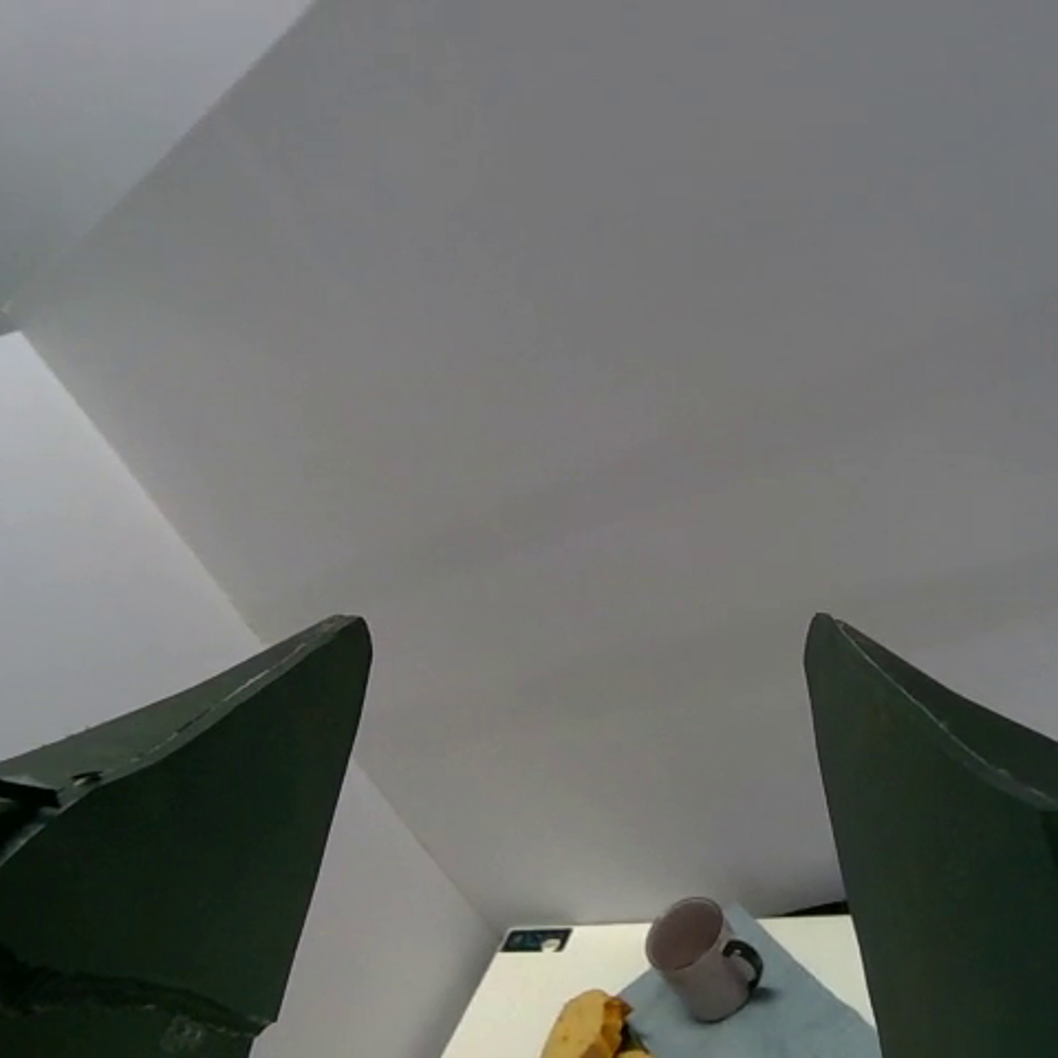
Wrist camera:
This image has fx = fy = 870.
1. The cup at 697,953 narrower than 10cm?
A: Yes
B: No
A: Yes
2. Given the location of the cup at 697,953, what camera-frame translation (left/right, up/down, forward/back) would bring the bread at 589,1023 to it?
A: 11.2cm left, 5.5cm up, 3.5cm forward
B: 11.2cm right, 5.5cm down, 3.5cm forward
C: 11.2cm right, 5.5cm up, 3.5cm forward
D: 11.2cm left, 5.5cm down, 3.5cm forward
C: 11.2cm right, 5.5cm up, 3.5cm forward
